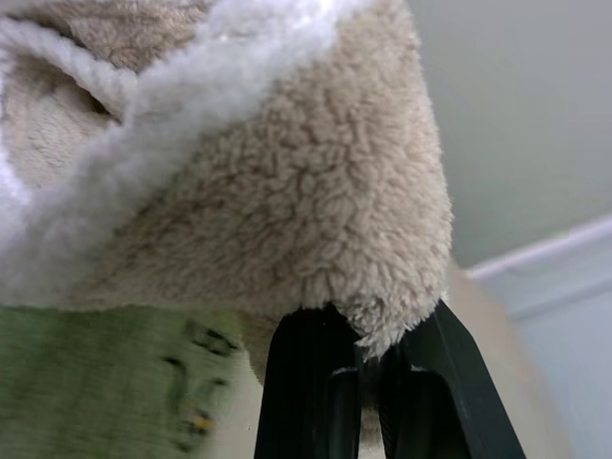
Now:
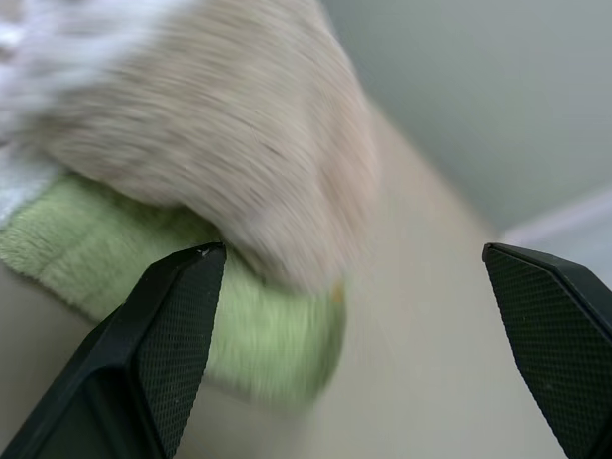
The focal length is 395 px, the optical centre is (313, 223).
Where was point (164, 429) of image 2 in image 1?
on the gripper
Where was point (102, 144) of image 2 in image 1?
moved
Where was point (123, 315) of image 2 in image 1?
on the gripper
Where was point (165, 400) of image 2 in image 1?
on the gripper
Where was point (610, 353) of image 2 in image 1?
on the gripper
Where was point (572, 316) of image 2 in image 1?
on the gripper
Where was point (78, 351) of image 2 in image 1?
on the gripper
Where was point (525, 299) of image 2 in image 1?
on the gripper
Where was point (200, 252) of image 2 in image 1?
on the gripper
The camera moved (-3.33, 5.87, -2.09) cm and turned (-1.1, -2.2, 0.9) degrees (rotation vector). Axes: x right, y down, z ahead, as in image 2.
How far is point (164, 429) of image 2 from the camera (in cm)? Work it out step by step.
Same point in image 1: it moves with the camera, so can't triangulate
Estimated depth ≈ 6.7 cm
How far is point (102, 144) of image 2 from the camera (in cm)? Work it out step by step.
Same point in image 1: it moved, so can't triangulate
Estimated depth ≈ 7.8 cm
